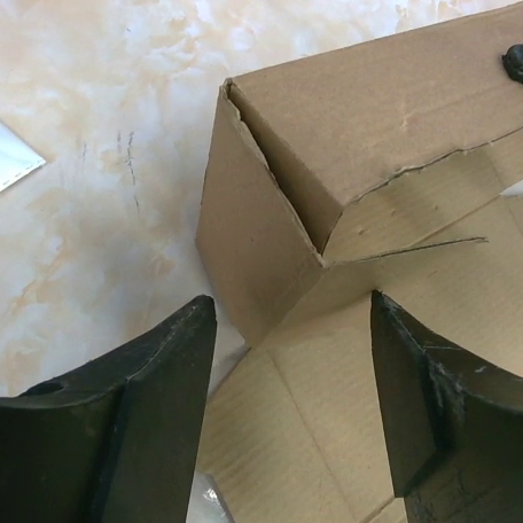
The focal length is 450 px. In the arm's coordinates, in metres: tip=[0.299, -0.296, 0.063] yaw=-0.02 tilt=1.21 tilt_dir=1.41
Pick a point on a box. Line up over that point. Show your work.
Box: at (363, 161)
Where the gripper would land: (290, 306)
Offset right in the picture ≈ -0.003 m
Offset up in the picture ≈ 0.023 m
Picture right, in the arm's axes = (cos(yaw), sin(yaw)) = (cos(-0.02), sin(-0.02)) = (1.000, -0.020)
Picture up, in the arm's axes = (-sin(yaw), cos(yaw)) = (0.020, 1.000)
Move = offset right × picture right + offset up × picture up = -0.003 × (1.000, -0.020) + 0.023 × (0.020, 1.000) = (-0.003, 0.023) m
Target = tip + move = (0.299, -0.296) + (-0.003, 0.023) = (0.296, -0.273) m
Distance to move = √((-0.003)² + 0.023²) = 0.023 m
Lined up to begin with (within 0.02 m)? 0.023 ≥ 0.02, so no
